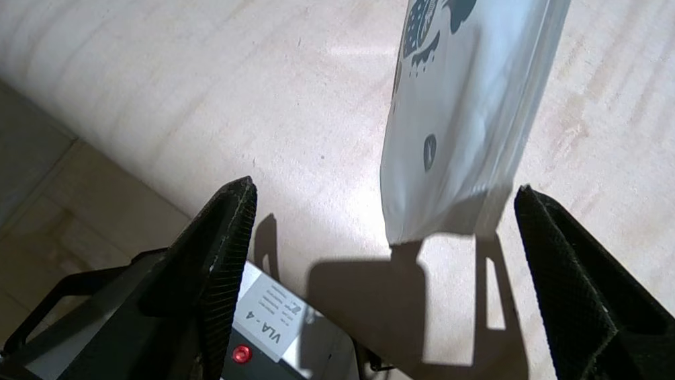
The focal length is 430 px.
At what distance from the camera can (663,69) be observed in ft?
0.583

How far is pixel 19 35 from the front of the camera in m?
0.187

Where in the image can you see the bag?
[469,99]

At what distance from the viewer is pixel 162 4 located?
0.185 m

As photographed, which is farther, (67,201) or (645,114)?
(67,201)

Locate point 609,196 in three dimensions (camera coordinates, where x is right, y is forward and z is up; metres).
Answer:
(0.106, 0.166, -0.002)

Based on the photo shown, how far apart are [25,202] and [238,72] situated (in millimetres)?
1022

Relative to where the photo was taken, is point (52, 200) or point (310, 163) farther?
point (52, 200)

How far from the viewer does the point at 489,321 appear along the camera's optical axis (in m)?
0.156

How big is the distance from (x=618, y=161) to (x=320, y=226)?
4.77 inches

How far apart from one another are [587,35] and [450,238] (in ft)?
0.348

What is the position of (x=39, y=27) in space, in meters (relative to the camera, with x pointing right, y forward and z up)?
(-0.124, 0.186, 0.068)

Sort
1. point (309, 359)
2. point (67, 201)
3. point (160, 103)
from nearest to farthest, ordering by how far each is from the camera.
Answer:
1. point (160, 103)
2. point (309, 359)
3. point (67, 201)

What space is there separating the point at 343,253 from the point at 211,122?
73 millimetres

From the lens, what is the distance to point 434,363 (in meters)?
0.156

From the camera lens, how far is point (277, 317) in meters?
0.647

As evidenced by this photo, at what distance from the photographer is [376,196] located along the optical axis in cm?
16.6

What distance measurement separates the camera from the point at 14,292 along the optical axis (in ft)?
3.029
